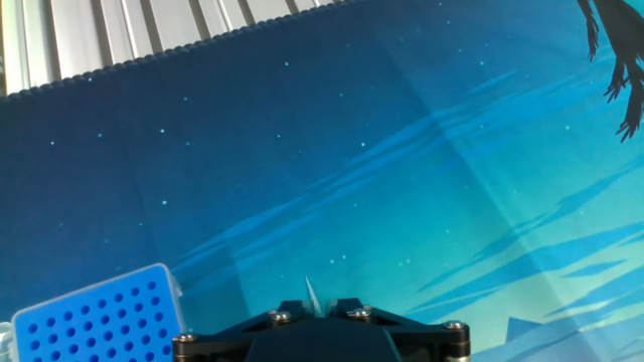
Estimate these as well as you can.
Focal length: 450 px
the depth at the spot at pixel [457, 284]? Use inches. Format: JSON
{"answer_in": 11.6}

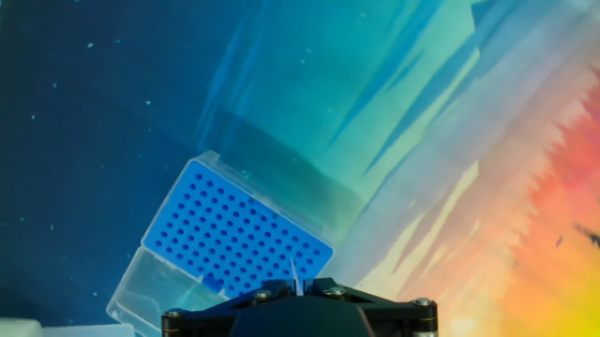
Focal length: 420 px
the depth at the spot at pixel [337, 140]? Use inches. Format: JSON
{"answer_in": 12.4}

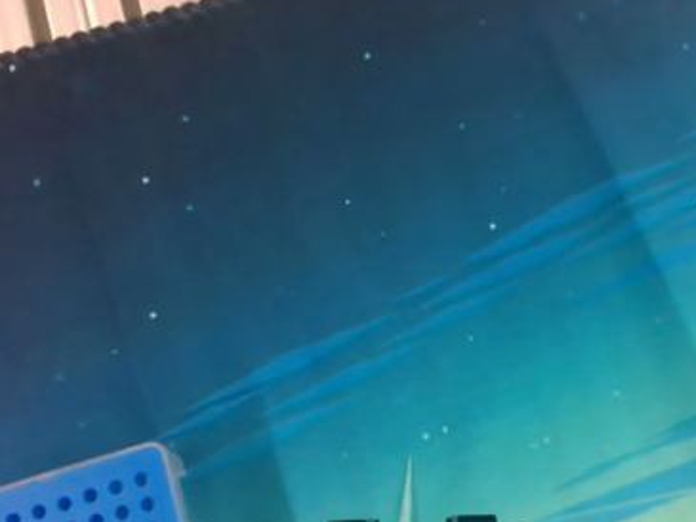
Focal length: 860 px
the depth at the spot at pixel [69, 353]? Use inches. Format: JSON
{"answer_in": 14.0}

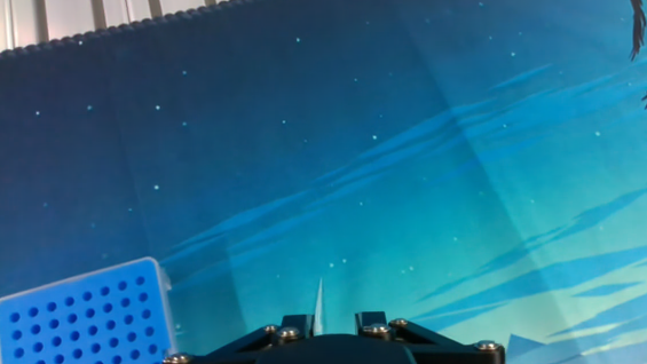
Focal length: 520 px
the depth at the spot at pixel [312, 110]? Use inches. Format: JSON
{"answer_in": 14.2}

